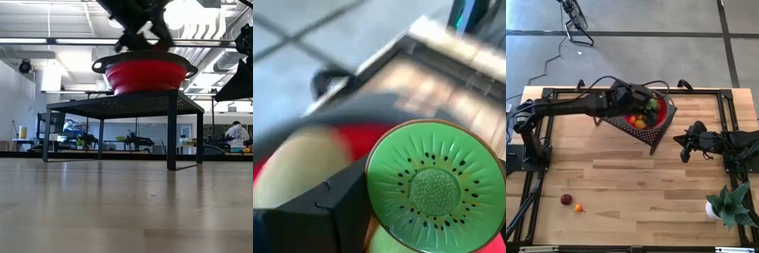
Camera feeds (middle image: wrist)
**What's the spatial distance between the spot at pixel <440, 123> and the spot at pixel <391, 38>? In cm, please. No need to be exact.**
207

**How far does the spot at pixel <301, 67> sit from the spot at pixel <461, 179>? In cm, please. No need to be exact.**
181

**Say the depth of the spot at pixel <301, 67>. In cm, please. No need to be exact.**
173

**How far are the spot at pixel <303, 110> and the spot at pixel <390, 50> from each other? In cm, please. No need to be exact.**
107

**Can you tell how far the spot at pixel <440, 123> is from the camera? In cm, please. No need to be exact.**
7

**What depth does the camera see the spot at pixel <472, 225> at? In cm, please. No need to be exact.**
7

**How far back from the lens is the spot at pixel <303, 110>? In cm, please. No need to be exact.**
149

